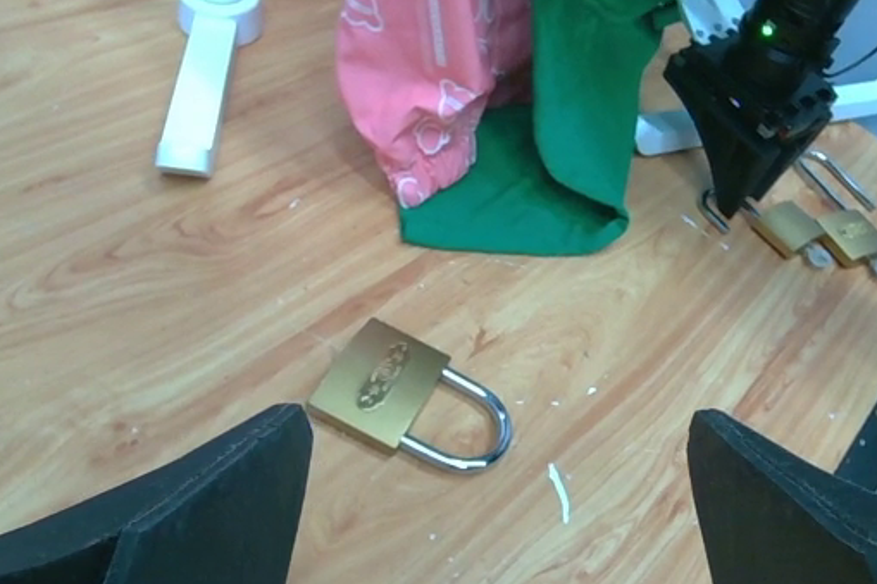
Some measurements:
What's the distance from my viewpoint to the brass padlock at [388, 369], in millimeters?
Roughly 395 mm from the viewpoint.
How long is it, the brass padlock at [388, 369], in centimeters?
10.1 cm or so.
